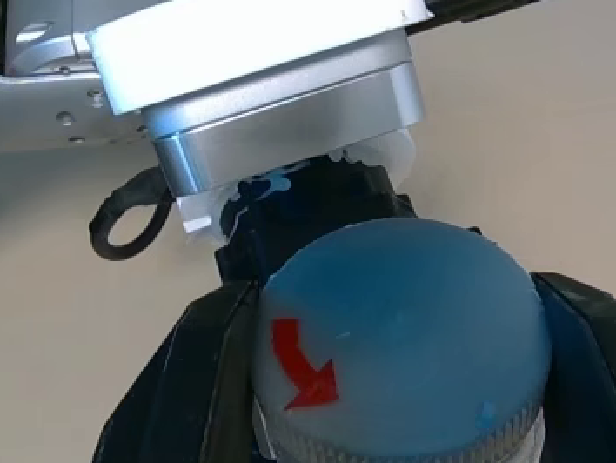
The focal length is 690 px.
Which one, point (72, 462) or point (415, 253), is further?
point (72, 462)

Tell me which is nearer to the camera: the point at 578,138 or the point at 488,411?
the point at 488,411

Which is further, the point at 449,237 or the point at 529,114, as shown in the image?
the point at 529,114

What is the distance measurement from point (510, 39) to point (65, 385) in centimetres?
33.2

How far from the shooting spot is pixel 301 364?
10.8 centimetres

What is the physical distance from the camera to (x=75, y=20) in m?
0.187

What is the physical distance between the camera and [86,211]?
1.175ft

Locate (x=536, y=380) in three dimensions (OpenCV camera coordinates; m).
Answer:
(0.035, 0.023, 0.104)

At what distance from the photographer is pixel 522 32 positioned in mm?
442

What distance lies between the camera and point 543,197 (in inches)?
13.88

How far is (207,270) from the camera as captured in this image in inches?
13.00

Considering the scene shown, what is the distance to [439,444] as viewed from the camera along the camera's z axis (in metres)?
0.098

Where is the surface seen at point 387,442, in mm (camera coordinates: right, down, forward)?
(11, 31, 98)

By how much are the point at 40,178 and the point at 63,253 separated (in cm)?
5.5

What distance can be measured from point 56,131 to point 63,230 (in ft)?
0.509

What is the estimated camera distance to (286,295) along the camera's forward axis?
4.62 inches

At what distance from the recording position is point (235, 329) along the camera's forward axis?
10.7 cm

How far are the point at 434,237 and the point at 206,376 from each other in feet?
0.163

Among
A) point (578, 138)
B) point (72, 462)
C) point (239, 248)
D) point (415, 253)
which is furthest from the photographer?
point (578, 138)

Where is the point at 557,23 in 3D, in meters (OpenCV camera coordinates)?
(0.163, -0.135, 0.446)

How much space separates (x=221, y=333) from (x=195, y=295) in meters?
0.224

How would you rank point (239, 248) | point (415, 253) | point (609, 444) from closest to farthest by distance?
1. point (609, 444)
2. point (415, 253)
3. point (239, 248)

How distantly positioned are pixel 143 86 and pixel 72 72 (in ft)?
0.228
